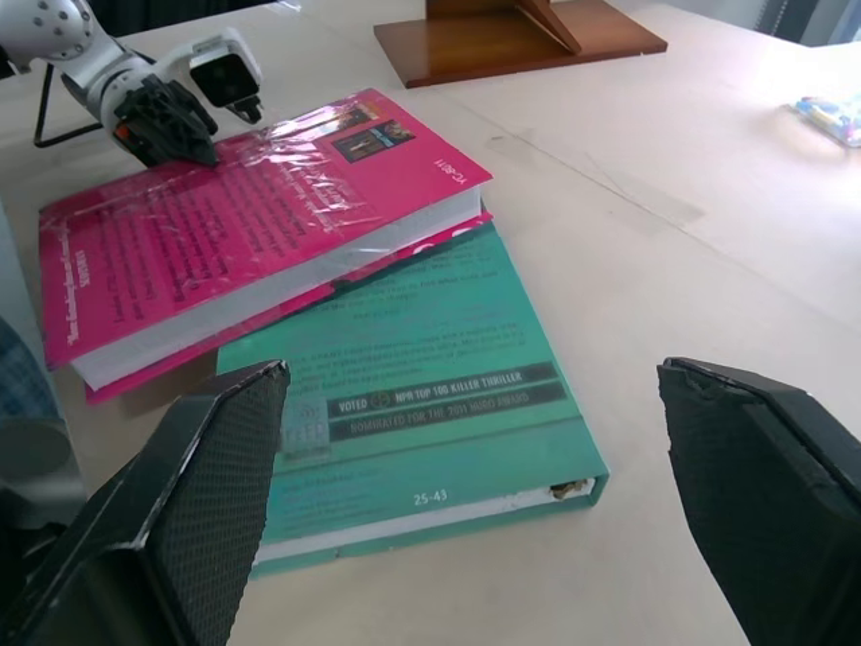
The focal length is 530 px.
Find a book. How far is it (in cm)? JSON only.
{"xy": [166, 256], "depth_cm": 29.4}
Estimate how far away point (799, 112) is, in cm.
46.1
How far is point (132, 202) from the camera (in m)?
0.34
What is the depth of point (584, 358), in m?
0.28
